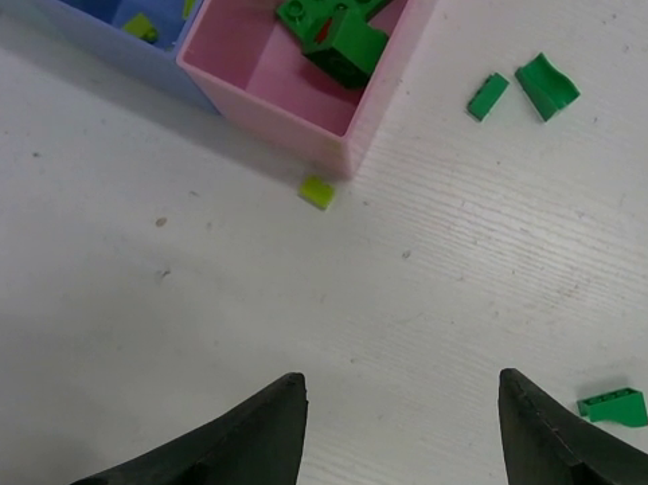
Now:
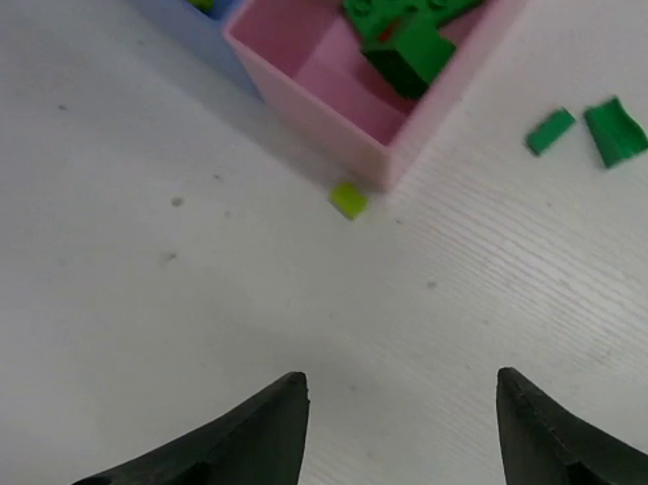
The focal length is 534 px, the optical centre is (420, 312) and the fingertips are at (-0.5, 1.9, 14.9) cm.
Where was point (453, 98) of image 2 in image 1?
[395, 82]
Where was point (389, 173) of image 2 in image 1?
[349, 161]
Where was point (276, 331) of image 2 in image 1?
[271, 323]
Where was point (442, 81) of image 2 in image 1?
[383, 68]
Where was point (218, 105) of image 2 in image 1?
[179, 126]
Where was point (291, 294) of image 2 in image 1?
[279, 287]
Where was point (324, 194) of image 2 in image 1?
[293, 191]
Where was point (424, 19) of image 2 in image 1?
[354, 14]
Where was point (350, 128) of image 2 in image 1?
[306, 126]
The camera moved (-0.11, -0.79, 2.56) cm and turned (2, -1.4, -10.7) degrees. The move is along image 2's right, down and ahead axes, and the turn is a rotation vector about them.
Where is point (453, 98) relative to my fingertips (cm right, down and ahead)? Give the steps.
Match in image 1: (395, 82)
Lens distortion: small
Corrected for the turn = (395, 82) rotated by (-2, 1.4, 10.7) degrees = (449, 104)
Parallax in y = 104 − 98 = 6 px, too small to triangulate
Depth ≈ 25.0 cm
Right of the camera = (x − centre x) × depth ÷ focal length = (453 − 420) × 25.0 ÷ 534 = 1.5 cm
Down from the camera = (y − centre y) × depth ÷ focal length = (98 − 312) × 25.0 ÷ 534 = -10.0 cm
From the fingertips = (right, down, depth) − fingertips = (1.5, -10.0, 25.0) − (-0.5, 1.9, 14.9) = (2.0, -11.9, 10.1) cm
Between the fingers? no
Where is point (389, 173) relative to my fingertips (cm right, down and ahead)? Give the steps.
Match in image 1: (349, 161)
Lens distortion: small
Corrected for the turn = (349, 161) rotated by (-2, 1.4, 10.7) degrees = (390, 172)
Parallax in x = 390 − 389 = 1 px, too small to triangulate
Depth ≈ 22.2 cm
Right of the camera = (x − centre x) × depth ÷ focal length = (389 − 420) × 22.2 ÷ 534 = -1.3 cm
Down from the camera = (y − centre y) × depth ÷ focal length = (173 − 312) × 22.2 ÷ 534 = -5.8 cm
From the fingertips = (right, down, depth) − fingertips = (-1.3, -5.8, 22.2) − (-0.5, 1.9, 14.9) = (-0.8, -7.7, 7.3) cm
Between the fingers? no
